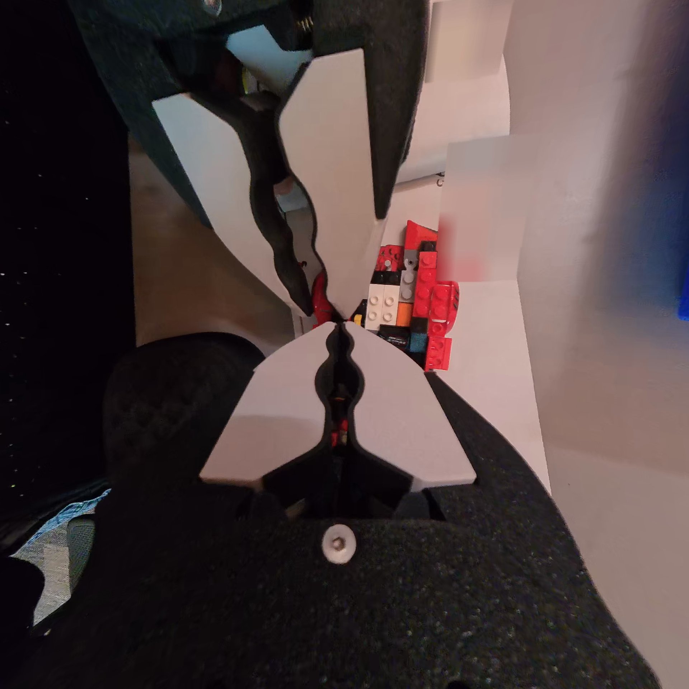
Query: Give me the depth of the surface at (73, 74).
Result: About 17.4 cm.
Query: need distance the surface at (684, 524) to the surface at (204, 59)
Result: Straight line: 26.6 cm.
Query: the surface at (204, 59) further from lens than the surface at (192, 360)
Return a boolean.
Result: false
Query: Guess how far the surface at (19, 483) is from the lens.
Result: The surface at (19, 483) sits about 17.0 cm away.
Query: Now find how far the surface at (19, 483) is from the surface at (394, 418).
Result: Approximately 23.3 cm.
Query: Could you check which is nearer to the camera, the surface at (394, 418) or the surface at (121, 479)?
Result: The surface at (394, 418), I think.
